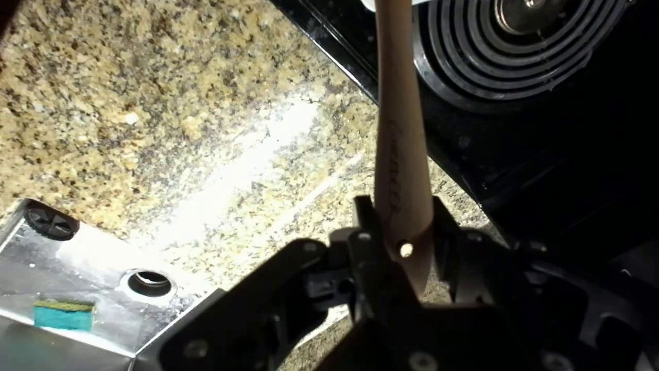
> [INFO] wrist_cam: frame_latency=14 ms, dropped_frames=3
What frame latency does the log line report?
The log line reports a frame latency of 14 ms.
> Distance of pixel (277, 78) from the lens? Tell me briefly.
About 0.419 m from the camera.
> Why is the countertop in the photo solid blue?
The countertop is not solid blue; it has a speckled pattern of tan, brown and dark tones.
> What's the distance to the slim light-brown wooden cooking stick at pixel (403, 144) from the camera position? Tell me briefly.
About 0.150 m.
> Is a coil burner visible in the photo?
Yes, a coil burner is visible at the upper right.
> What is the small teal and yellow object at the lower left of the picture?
A sponge.
